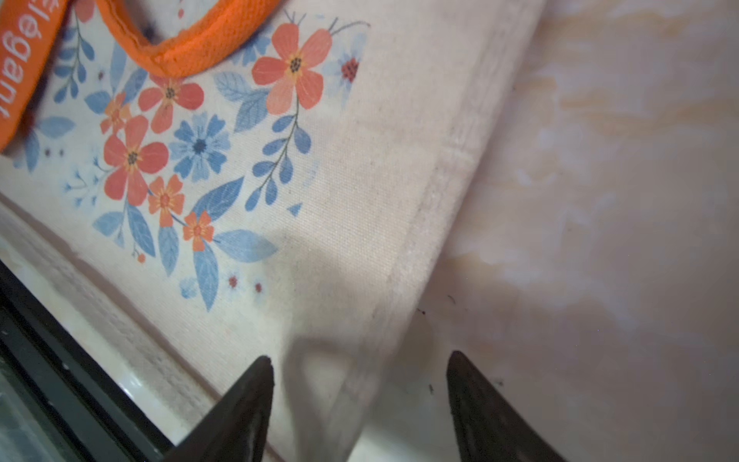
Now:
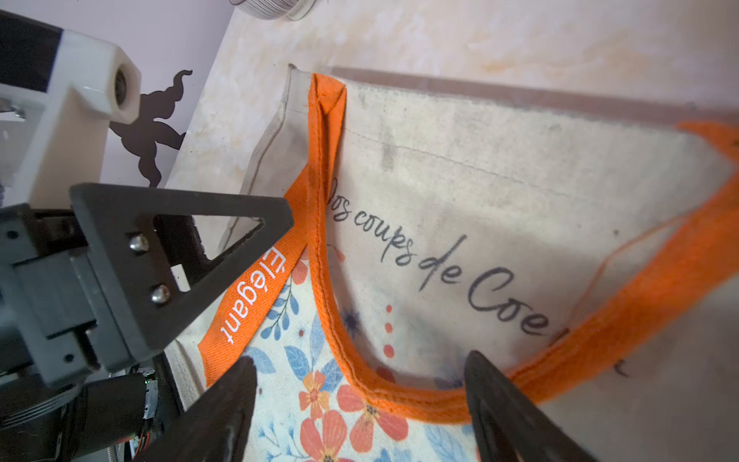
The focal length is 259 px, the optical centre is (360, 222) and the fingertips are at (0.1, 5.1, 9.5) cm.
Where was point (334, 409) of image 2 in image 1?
[136, 115]
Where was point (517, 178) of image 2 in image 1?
out of view
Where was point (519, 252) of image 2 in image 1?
out of view
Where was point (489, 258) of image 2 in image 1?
out of view
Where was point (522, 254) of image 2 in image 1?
out of view
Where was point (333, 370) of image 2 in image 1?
[133, 81]
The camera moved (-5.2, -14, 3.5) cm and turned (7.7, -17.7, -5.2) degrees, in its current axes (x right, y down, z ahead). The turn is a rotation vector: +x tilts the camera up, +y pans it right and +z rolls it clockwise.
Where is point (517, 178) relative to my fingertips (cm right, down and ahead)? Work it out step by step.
Same point in image 1: out of view, so can't triangulate
Depth by eye ≈ 10.9 cm
Right of the camera ≈ 6.6 cm
Down from the camera ≈ -1.7 cm
From the fingertips = (right, down, depth) - fingertips = (6.6, -1.7, 10.9) - (0.1, 5.1, 9.5) = (6.5, -6.8, 1.4) cm
Is that point where the fingertips would close? no
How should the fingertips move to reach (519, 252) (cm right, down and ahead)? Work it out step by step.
Same point in image 1: out of view, so can't triangulate
Depth by eye ≈ 10.8 cm
Right of the camera = (x - centre x) × depth / focal length = (519 - 360) × 10.8 / 259 = 6.6 cm
Down from the camera = (y - centre y) × depth / focal length = (252 - 222) × 10.8 / 259 = 1.3 cm
From the fingertips = (right, down, depth) - fingertips = (6.6, 1.3, 10.8) - (0.1, 5.1, 9.5) = (6.5, -3.8, 1.3) cm
Is that point where the fingertips would close? no
